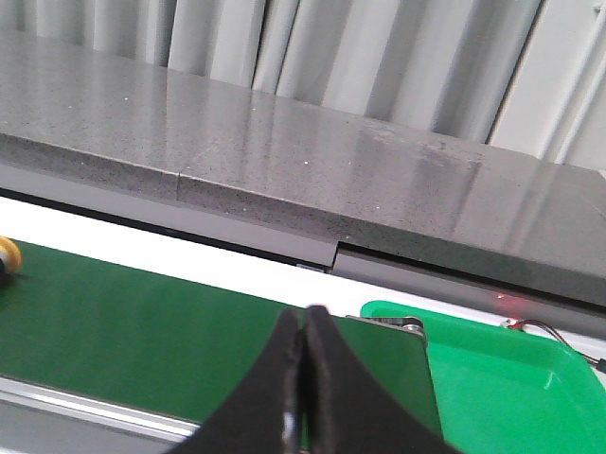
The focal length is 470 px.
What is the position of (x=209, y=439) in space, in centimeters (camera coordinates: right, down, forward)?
(-1.2, 3.0, 6.3)

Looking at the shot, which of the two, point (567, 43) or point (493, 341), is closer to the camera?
point (493, 341)

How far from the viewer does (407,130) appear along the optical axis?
3.619 ft

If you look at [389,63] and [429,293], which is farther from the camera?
[389,63]

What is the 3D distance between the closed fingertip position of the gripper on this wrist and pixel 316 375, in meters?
0.034

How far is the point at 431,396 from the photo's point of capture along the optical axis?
0.375 metres

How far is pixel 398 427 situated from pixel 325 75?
3.814ft

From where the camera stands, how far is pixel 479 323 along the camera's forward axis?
1.806 ft

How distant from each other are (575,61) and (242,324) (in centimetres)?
102.0

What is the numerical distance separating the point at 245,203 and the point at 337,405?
0.542 meters

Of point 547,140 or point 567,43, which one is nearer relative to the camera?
point 567,43

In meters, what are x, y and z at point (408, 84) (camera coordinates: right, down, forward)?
(0.266, -0.321, 1.143)

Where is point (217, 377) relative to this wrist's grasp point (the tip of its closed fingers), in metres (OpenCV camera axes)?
(-0.064, 0.088, 0.231)

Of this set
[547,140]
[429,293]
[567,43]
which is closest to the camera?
[429,293]

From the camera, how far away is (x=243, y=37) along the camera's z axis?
108.9 centimetres

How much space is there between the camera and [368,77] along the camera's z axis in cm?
109.9

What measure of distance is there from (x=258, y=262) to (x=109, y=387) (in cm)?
32.0

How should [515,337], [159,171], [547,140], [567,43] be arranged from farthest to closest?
[547,140]
[567,43]
[159,171]
[515,337]

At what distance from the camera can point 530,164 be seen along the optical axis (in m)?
1.060

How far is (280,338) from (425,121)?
1.117 meters

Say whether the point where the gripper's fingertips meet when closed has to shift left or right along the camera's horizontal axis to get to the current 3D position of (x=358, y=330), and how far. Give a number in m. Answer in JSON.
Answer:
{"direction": "right", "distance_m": 0.051}

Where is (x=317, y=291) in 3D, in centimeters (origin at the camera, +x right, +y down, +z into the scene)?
(2.3, 9.7, 59.5)

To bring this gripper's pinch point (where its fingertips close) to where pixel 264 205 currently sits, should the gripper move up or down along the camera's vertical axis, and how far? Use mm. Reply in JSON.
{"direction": "up", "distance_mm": 45}

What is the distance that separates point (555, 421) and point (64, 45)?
1216mm

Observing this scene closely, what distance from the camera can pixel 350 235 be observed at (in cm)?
60.7

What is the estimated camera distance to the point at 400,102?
45.95 inches

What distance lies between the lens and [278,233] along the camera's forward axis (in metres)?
0.630
